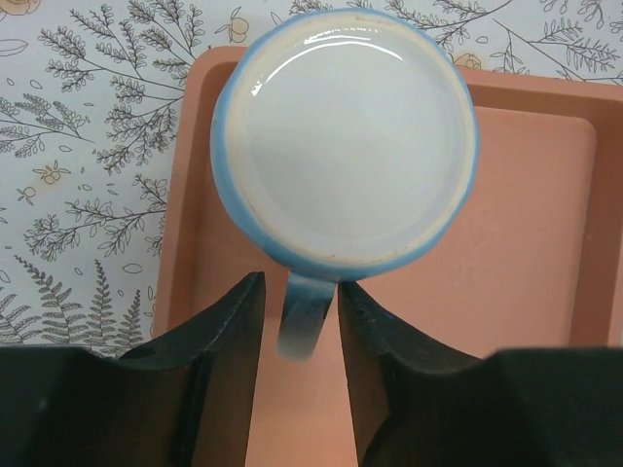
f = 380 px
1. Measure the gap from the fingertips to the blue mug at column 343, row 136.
The straight-line distance between the gripper tips and the blue mug is 6.2 cm.
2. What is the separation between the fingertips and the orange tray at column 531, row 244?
Measured from the fingertips, the orange tray is 14.0 cm away.
